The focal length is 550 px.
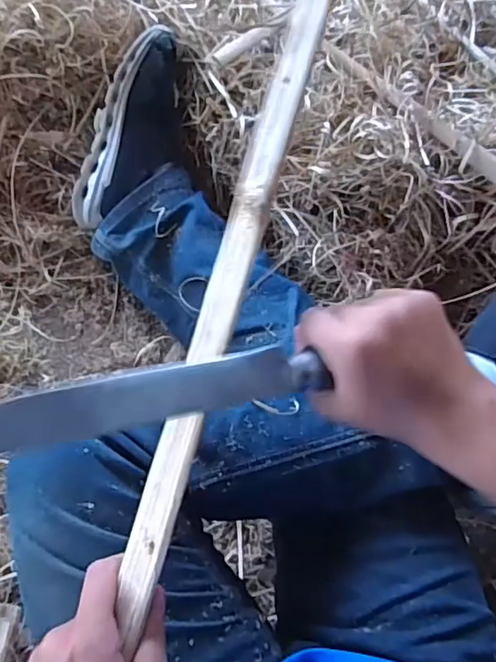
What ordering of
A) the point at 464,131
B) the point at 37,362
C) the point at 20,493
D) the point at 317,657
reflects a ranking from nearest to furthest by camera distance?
the point at 20,493, the point at 317,657, the point at 464,131, the point at 37,362

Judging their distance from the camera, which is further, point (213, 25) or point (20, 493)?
point (213, 25)

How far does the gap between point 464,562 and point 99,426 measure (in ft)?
1.292

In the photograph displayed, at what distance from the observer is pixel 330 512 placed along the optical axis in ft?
1.630

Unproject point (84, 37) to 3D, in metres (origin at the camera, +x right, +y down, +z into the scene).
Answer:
(-0.208, -0.372, 0.682)

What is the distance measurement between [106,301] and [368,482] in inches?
17.34

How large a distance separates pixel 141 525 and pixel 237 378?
10.2 cm

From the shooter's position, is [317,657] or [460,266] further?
[460,266]

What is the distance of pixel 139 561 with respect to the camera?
12.10 inches

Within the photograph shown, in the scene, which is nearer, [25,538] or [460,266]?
[25,538]

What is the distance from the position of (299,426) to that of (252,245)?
0.204 m

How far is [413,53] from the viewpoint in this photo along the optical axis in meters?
0.693

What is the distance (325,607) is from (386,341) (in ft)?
0.991

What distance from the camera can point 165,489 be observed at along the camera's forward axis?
0.310 metres

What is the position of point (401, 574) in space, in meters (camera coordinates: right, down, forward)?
(0.132, 0.210, 0.486)

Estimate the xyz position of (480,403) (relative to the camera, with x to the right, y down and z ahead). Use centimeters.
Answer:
(13.1, 4.1, 31.9)

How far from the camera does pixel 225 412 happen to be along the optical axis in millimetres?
457

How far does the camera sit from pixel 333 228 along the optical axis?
683 mm

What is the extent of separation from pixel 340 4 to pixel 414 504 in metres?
0.598

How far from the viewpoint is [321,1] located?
1.078 feet

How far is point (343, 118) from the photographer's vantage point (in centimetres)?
66.4

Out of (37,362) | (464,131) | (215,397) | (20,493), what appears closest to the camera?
(215,397)

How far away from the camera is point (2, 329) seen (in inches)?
28.13
